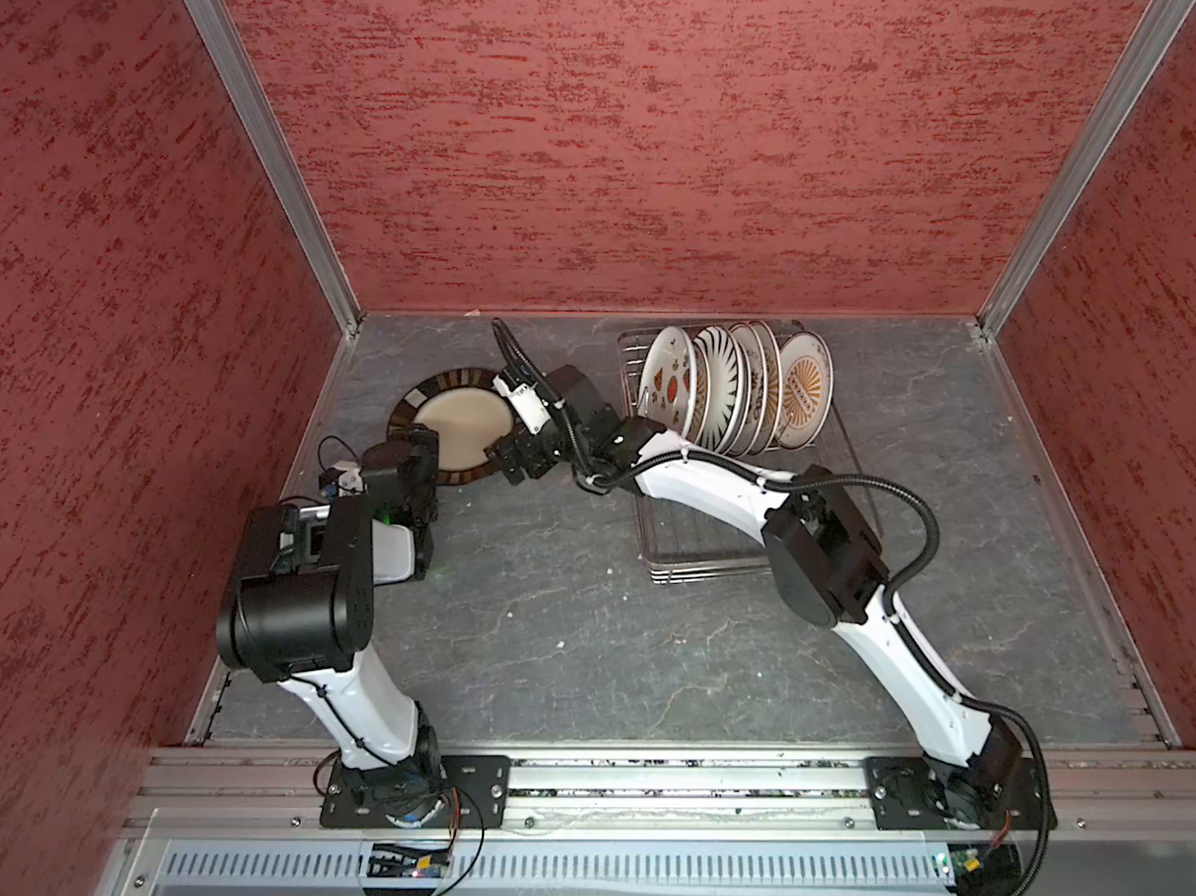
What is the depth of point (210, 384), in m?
0.886
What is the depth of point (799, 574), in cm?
58.9
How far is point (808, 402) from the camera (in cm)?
100.2
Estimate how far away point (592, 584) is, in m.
0.914
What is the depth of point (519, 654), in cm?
85.6
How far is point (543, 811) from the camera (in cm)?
74.3
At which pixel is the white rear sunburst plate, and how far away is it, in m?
(807, 378), 1.011 m
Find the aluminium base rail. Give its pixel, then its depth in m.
(548, 796), 0.765 m
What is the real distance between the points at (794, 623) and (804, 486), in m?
0.342
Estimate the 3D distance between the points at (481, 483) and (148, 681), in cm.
44.9
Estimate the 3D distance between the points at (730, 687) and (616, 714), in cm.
14.4
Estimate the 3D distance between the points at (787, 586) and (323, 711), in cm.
41.4
